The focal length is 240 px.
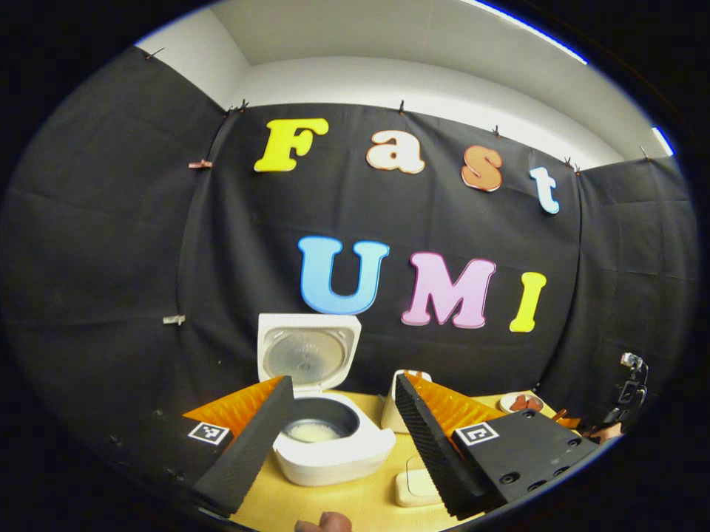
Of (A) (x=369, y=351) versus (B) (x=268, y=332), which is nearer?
(B) (x=268, y=332)

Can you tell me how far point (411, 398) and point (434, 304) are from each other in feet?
2.60

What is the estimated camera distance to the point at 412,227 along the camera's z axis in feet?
2.83

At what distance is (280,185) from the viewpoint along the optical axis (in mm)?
861

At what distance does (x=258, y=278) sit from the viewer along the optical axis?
2.807 feet

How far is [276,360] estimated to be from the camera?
1.616 feet

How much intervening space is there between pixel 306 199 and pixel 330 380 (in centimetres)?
71.7

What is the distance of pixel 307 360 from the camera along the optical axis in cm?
53.3

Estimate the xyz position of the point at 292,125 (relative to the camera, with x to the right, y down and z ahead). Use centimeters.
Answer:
(-26.9, -71.9, 86.3)

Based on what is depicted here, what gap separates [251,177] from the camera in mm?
859

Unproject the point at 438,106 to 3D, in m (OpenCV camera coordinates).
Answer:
(0.435, -0.915, 0.878)

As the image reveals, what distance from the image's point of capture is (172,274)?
74.8 cm

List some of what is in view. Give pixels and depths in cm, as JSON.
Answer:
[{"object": "rice cooker", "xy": [333, 442], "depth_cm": 32.6}]

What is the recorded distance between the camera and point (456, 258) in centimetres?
85.5

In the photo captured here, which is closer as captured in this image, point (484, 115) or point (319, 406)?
point (319, 406)

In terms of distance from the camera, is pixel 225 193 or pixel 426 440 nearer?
pixel 426 440

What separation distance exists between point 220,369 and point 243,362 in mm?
139

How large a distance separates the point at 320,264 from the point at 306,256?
61mm
